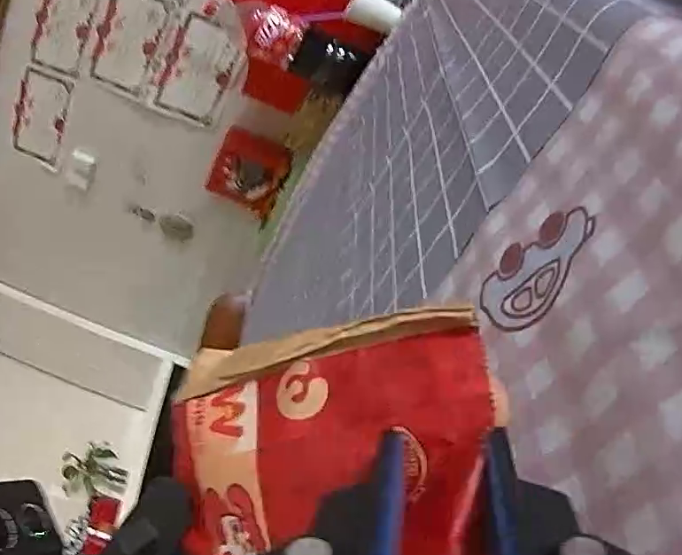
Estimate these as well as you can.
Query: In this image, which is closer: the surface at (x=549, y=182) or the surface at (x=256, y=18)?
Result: The surface at (x=549, y=182)
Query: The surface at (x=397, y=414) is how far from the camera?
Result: 126 mm
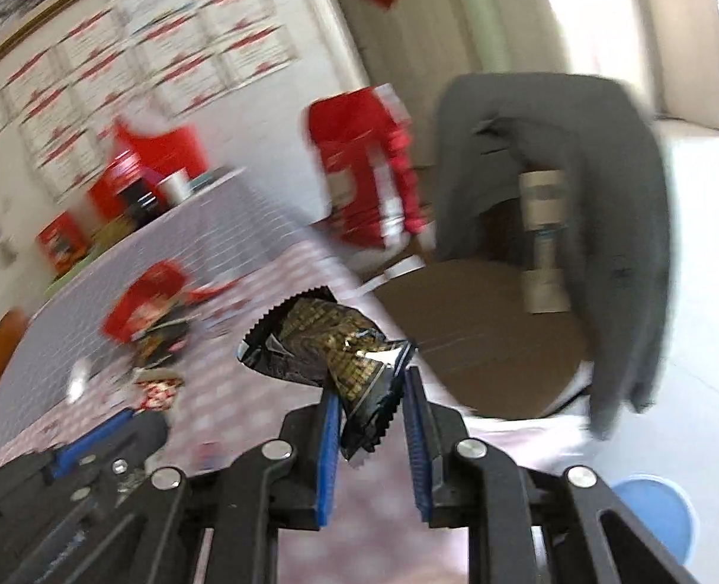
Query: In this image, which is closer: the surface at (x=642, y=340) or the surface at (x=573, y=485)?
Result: The surface at (x=573, y=485)
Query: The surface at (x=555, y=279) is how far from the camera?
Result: 597 mm
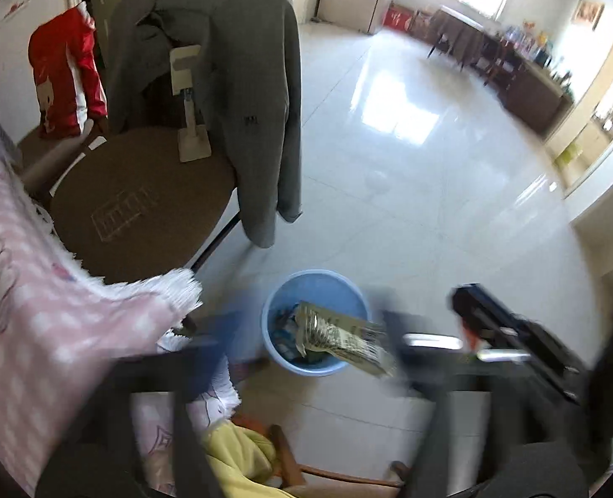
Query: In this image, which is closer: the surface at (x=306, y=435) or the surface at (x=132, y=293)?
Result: The surface at (x=132, y=293)
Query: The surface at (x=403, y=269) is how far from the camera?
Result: 919 mm
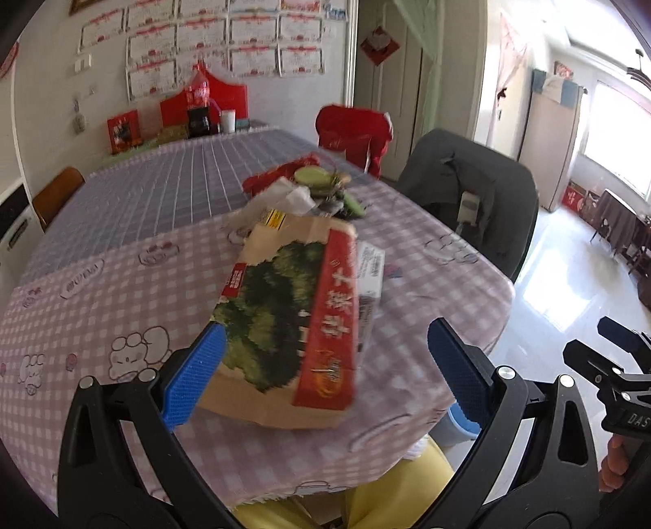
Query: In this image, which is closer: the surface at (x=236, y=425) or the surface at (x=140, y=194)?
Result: The surface at (x=236, y=425)
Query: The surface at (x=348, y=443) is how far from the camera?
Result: 136 mm
